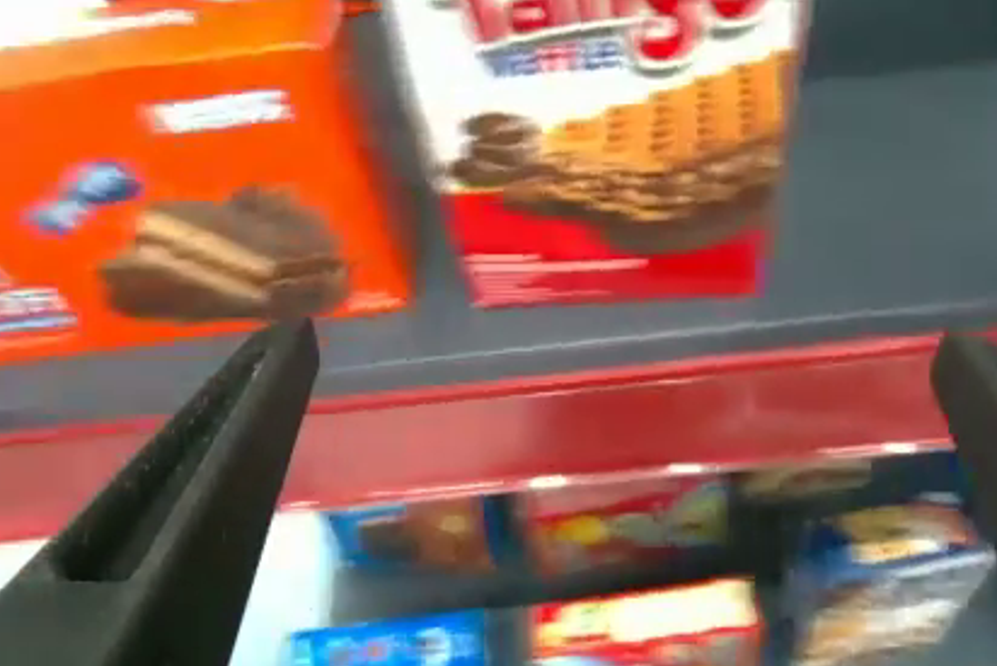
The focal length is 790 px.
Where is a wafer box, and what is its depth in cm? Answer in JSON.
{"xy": [601, 61], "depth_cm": 19.8}
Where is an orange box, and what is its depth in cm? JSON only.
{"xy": [95, 190], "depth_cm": 22.7}
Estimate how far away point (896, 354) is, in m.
0.255
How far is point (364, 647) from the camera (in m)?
0.540
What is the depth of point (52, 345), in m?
0.280
